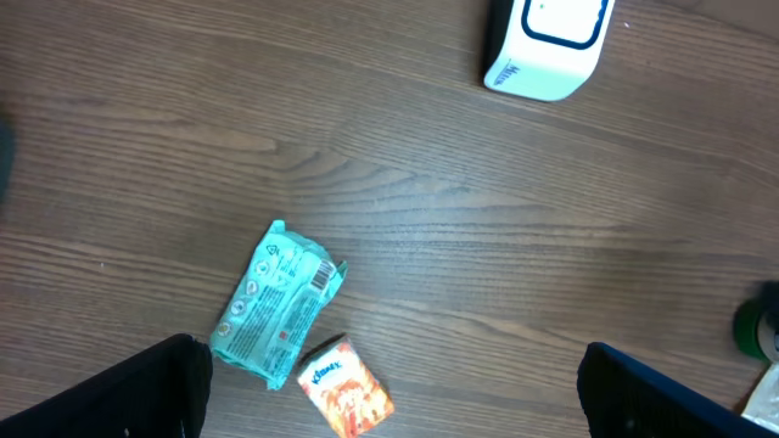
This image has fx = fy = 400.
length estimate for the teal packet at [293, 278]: 4.5 in
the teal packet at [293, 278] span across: 2.7 in
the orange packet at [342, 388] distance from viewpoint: 12.9 in
